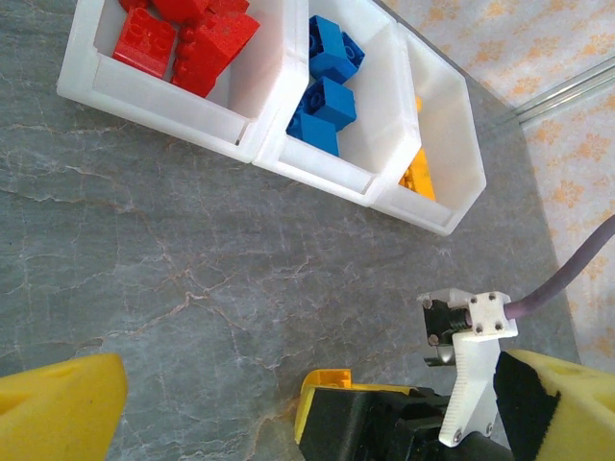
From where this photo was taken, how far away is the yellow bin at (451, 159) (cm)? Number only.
41.1
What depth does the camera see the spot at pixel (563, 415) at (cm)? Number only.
6.9
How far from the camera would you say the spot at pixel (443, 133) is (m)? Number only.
0.426
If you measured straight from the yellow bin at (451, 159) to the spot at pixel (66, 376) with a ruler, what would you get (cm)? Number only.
40.8
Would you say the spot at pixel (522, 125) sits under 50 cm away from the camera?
No
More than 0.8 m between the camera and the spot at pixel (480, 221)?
No
